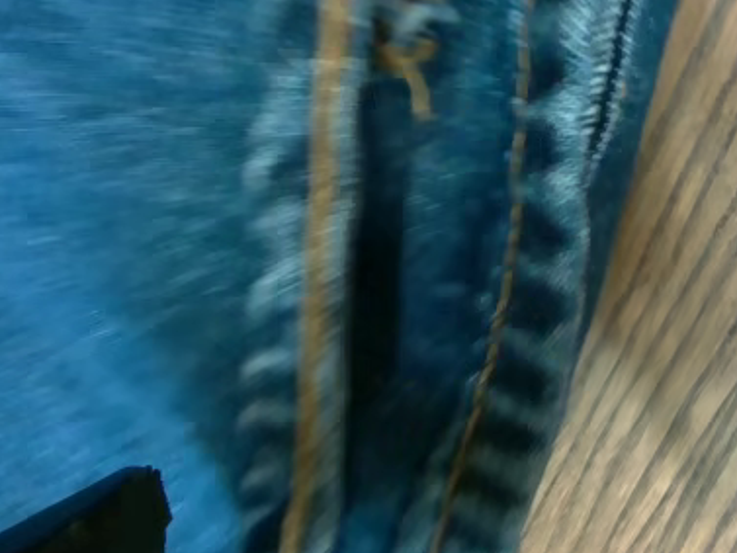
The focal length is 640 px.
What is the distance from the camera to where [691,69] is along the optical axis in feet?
0.353

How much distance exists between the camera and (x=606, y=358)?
0.130 m

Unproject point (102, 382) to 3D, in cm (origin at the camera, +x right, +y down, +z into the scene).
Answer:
(-5.1, 2.1, 13.2)

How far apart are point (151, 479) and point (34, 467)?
0.055 meters

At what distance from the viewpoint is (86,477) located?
5.35 inches

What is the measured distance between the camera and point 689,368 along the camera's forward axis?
0.124 m

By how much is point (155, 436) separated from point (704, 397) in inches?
4.43

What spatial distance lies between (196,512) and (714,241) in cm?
11.5

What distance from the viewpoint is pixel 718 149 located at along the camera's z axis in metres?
0.110

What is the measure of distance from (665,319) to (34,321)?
12.4cm

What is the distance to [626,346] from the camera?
0.418 ft

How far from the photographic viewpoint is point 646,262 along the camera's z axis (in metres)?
0.121

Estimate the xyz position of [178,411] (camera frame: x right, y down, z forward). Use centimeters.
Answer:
(-3.6, 2.6, 13.1)

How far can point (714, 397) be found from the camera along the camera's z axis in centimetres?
12.5

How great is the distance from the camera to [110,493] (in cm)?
8.7

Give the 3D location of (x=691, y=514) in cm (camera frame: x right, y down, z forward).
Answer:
(7.3, 5.4, 13.5)
